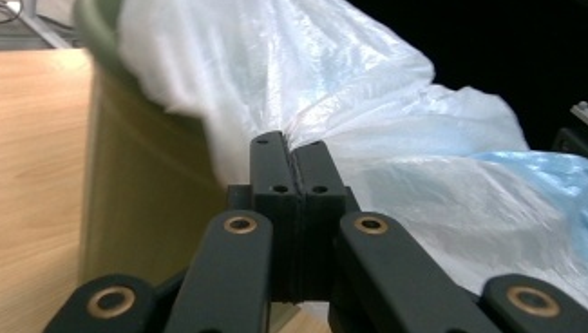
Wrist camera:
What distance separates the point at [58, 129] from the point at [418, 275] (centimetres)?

~42.1 centimetres

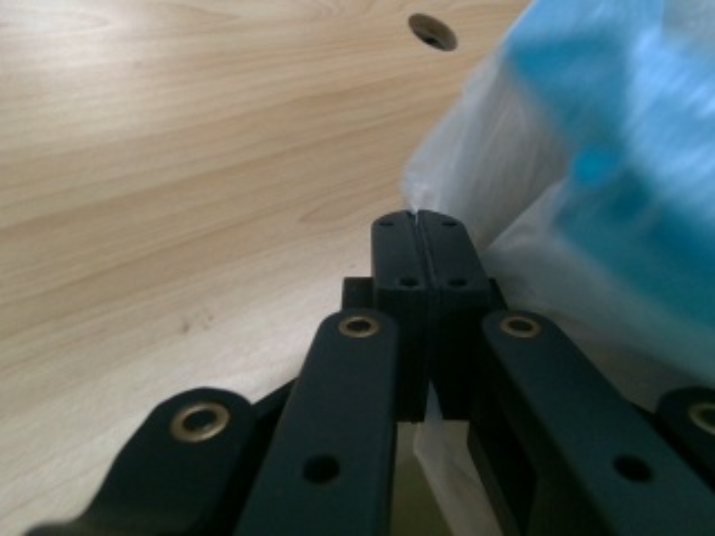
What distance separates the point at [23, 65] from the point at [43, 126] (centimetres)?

~4.3 centimetres

